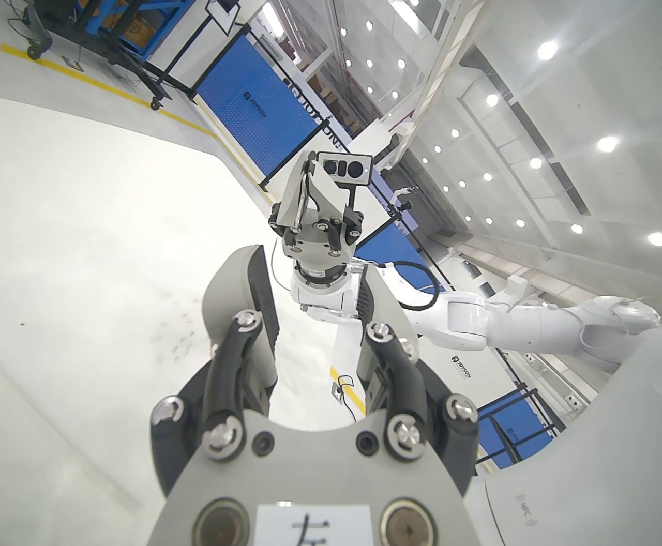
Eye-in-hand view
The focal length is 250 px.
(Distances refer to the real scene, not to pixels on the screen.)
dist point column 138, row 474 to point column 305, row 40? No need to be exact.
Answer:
Close to 7626 millimetres.
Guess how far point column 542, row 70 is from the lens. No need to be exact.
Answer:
Roughly 2700 millimetres.
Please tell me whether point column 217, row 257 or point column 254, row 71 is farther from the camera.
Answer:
Point column 254, row 71 is the farther one.
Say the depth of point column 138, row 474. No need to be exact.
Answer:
Roughly 173 millimetres from the viewpoint.
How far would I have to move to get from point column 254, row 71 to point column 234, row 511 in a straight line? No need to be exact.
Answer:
Looks like 3586 millimetres.
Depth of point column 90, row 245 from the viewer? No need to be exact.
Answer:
Depth: 240 millimetres.
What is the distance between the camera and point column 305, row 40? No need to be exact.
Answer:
Approximately 5427 millimetres.
